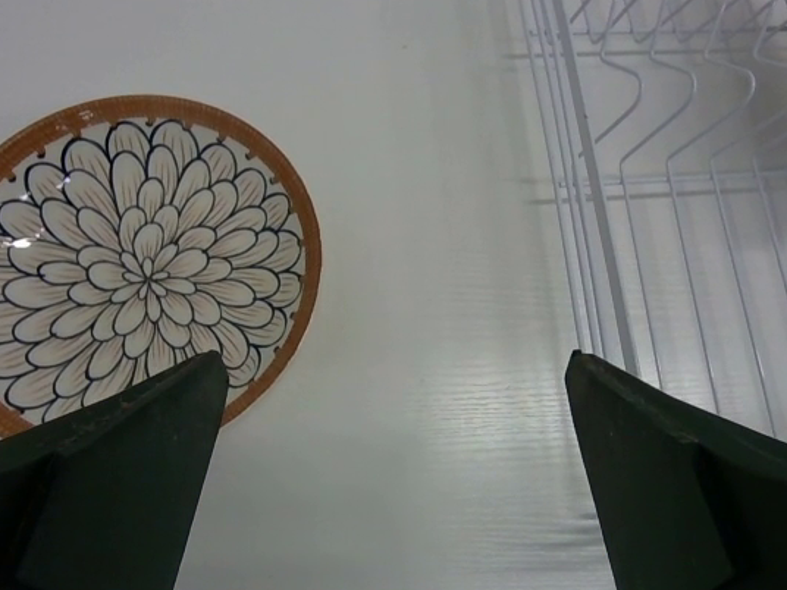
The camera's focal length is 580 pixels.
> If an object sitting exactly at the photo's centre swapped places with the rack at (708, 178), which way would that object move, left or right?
right
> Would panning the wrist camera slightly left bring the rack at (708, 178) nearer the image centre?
no
